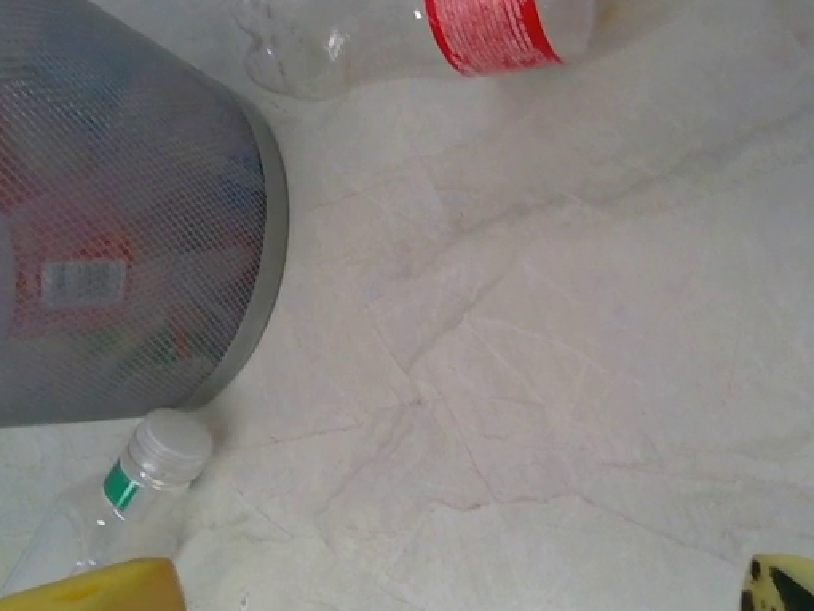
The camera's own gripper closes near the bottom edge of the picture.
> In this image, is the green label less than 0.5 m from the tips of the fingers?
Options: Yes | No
Yes
